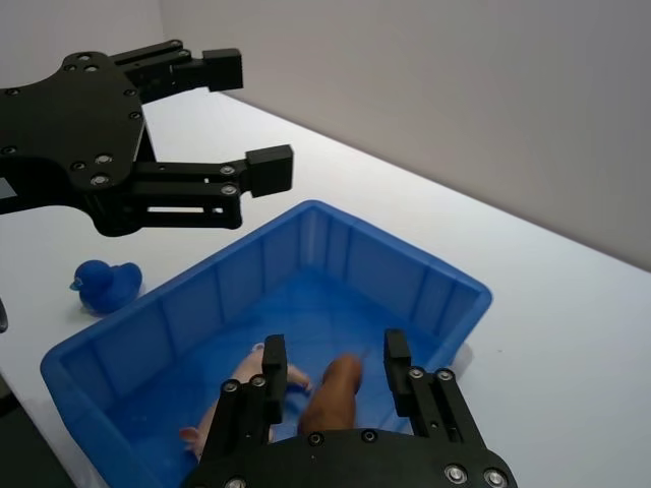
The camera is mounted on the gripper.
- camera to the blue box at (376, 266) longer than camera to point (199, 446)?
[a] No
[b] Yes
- [b] Yes
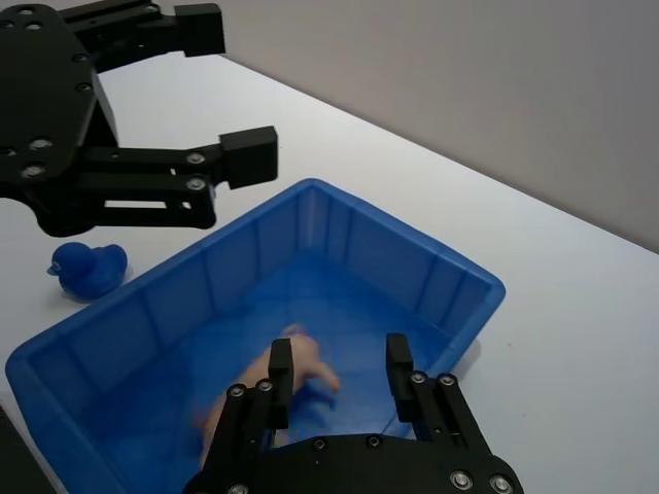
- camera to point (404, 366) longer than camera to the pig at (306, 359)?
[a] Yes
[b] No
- [b] No
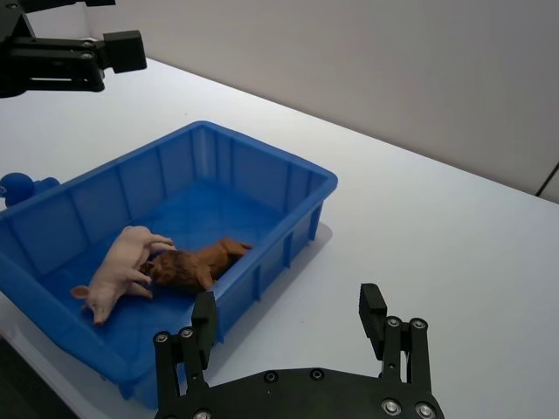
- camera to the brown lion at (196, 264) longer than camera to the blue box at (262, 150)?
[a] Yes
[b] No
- [b] No
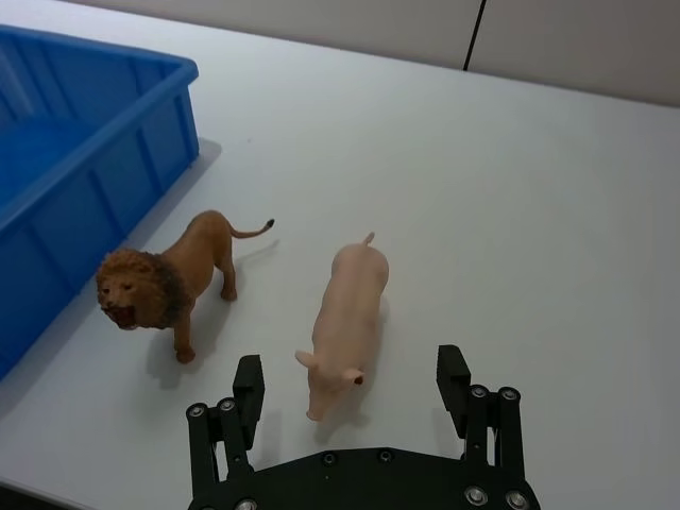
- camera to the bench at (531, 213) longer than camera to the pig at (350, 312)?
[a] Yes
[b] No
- [a] Yes
